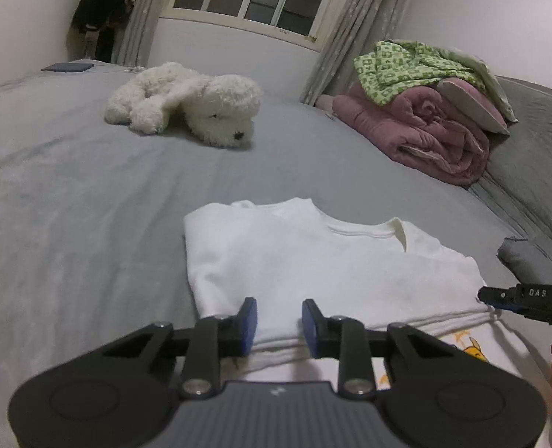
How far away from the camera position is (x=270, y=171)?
1.261 feet

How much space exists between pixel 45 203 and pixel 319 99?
2.12m

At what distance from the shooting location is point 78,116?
372 mm

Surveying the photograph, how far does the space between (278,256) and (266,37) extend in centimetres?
236.8

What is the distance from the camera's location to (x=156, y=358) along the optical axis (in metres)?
0.07

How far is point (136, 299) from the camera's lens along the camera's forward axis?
0.480ft

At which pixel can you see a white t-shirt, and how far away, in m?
(317, 265), 0.209 m

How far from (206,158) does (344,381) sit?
1.113 ft

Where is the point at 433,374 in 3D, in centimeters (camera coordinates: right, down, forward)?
(4.3, 4.0, 5.8)

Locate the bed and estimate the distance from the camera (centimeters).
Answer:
[77,188], 21.4 centimeters

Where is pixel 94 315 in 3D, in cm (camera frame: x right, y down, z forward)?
(-10.2, 4.9, 12.5)

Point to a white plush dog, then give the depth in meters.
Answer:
[192, 99], 0.372 meters

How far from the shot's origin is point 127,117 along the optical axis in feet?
1.25

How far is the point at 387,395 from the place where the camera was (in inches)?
2.06

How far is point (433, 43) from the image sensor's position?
1459mm

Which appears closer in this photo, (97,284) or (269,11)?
(97,284)

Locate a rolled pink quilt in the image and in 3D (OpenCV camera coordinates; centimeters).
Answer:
(424, 136), at (50.7, -30.8, 81.8)

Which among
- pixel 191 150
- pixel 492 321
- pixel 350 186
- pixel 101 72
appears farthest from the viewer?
pixel 101 72

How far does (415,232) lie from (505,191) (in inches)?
33.70

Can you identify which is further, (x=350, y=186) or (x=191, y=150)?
(x=350, y=186)

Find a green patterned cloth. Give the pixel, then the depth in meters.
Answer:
[410, 66], 0.873 meters

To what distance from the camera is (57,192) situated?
0.20 metres
